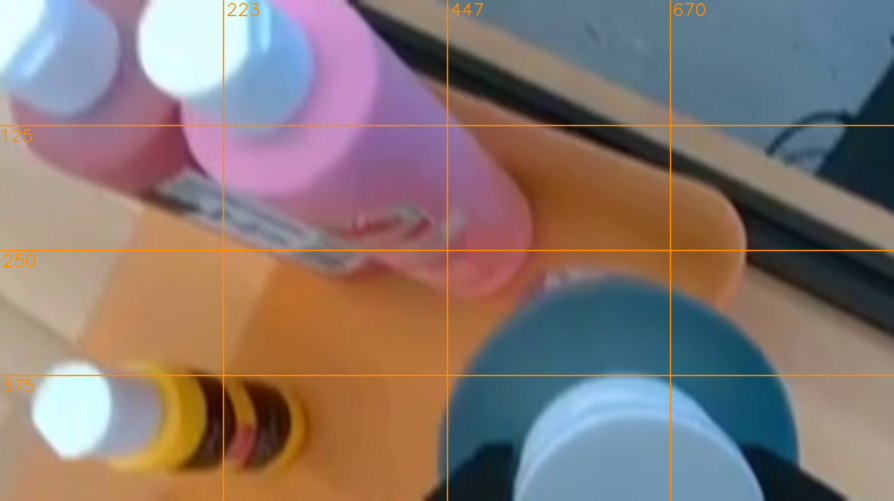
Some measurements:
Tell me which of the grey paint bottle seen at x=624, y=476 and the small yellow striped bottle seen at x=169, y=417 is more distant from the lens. the small yellow striped bottle
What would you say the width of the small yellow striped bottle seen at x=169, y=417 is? 33 mm
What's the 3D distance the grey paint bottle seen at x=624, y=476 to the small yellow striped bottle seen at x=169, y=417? 204 mm
